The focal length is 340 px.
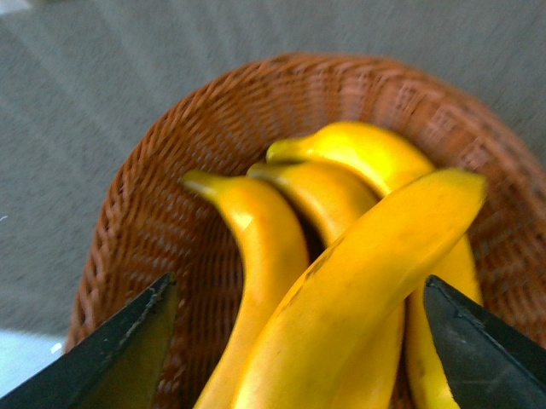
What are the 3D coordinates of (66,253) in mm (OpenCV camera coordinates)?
(-172, 37, 281)

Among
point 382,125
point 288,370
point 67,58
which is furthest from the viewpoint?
point 67,58

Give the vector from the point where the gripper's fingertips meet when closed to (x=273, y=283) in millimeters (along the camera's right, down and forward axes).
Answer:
(-8, 15, 71)

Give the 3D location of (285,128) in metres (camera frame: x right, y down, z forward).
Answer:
(0.009, -0.061, 0.259)

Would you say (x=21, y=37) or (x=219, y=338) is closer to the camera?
(x=219, y=338)

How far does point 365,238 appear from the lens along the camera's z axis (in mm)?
140

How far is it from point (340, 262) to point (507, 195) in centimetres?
10.6

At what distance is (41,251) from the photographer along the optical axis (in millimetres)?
285

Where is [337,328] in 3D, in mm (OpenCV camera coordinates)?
(23, 43, 123)

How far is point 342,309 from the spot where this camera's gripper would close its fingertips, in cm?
3.3

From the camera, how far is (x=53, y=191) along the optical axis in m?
0.320

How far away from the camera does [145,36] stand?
44.2cm

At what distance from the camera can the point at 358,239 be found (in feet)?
0.465

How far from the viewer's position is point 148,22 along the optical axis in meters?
0.460

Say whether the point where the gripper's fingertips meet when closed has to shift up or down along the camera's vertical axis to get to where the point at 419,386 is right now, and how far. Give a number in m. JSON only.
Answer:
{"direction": "down", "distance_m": 0.060}

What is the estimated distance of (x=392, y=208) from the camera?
0.148 m

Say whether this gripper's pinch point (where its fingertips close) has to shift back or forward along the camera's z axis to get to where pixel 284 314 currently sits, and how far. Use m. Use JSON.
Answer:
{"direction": "forward", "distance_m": 0.028}

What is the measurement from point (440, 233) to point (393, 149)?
0.074 metres

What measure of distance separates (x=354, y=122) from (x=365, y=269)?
0.143 meters

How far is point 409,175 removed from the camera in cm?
18.4

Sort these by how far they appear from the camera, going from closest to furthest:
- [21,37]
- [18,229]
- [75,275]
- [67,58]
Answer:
1. [75,275]
2. [18,229]
3. [67,58]
4. [21,37]

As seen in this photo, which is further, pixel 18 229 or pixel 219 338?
pixel 18 229

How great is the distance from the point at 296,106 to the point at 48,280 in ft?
0.781

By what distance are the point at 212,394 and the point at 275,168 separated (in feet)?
0.456

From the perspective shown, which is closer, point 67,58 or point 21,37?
point 67,58

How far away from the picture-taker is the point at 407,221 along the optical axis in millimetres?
141

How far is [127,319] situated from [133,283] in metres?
0.136
